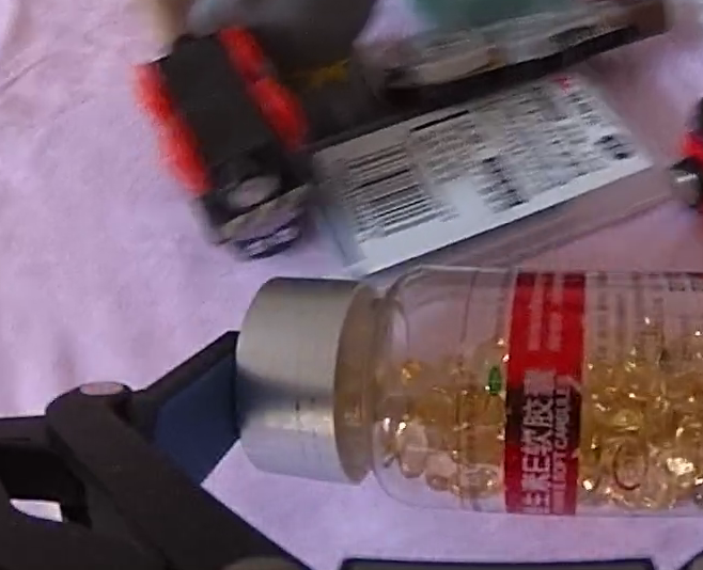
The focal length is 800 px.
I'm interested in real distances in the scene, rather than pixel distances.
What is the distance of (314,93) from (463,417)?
0.116 m

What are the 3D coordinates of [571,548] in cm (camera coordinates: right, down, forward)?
(4.0, 5.3, 14.6)

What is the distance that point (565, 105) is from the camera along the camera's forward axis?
20.3cm

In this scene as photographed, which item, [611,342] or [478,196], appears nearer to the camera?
[611,342]

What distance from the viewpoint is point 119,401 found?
0.109m

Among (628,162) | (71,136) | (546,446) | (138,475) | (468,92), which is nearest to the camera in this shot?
(138,475)

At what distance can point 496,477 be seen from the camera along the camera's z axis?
121 mm

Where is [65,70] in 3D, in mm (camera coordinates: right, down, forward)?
(-106, -73, 269)

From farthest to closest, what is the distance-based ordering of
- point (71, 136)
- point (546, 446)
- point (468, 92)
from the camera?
point (71, 136), point (468, 92), point (546, 446)

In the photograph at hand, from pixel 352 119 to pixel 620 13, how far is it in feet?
0.271

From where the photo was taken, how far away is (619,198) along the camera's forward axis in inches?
7.52

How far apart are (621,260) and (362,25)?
3.58 inches

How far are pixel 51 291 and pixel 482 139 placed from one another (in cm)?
12.4

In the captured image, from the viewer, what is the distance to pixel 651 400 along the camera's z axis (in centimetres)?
11.3

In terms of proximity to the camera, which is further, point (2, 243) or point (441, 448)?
point (2, 243)

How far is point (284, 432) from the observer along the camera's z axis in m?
0.130

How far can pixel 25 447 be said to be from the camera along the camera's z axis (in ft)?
0.311

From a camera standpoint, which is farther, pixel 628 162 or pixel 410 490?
pixel 628 162

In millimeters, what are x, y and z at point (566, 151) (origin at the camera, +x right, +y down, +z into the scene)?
(54, -33, 193)

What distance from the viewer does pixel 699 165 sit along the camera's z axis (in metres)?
0.169

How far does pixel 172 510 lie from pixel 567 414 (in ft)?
0.208

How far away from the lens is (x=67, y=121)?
251 millimetres

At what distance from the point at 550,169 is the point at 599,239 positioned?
0.021m
